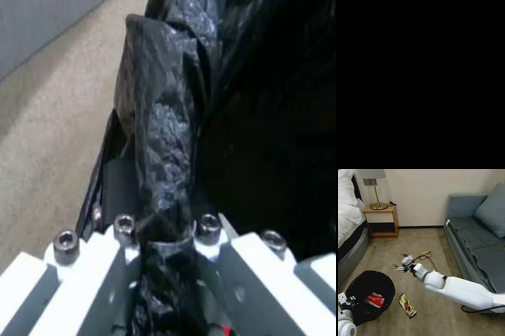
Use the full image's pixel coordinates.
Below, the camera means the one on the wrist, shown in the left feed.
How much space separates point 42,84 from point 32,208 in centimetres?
20.9

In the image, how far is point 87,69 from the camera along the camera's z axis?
1.973 feet

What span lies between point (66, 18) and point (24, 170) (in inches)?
11.50

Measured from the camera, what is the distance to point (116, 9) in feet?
2.312

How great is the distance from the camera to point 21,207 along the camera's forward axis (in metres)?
0.447

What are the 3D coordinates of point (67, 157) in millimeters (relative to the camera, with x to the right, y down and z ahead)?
(-175, -13, 503)

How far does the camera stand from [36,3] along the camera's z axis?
0.531 meters

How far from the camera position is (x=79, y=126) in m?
0.535

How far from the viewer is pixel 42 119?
525 mm

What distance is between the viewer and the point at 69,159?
0.501 m

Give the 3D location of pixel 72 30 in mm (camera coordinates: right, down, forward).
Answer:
(-217, -236, 645)

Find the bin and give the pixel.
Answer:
[315, 88]

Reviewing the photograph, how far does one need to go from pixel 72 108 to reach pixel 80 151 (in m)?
0.079

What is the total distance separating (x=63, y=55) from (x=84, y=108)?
12.5 centimetres

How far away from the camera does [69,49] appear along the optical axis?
616mm
